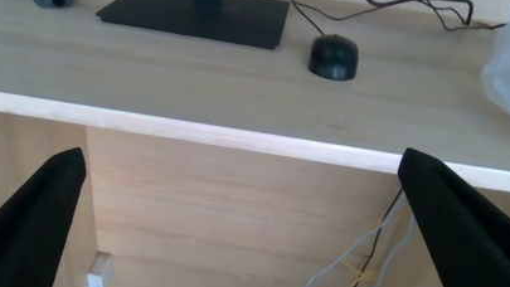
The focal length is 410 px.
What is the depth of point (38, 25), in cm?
45.6
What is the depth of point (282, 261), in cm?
101.7
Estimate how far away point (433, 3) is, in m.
0.67
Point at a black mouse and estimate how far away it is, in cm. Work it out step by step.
Position in the image: (334, 50)
Opposite edges: (312, 53), (357, 61)
Size in the image = √((357 - 312)² + (61 - 53)²) = 46 px
Actual size ≈ 4.8 cm
Depth = focal length · actual size / size in the image = 410 · 4.8 / 46 = 42.8 cm
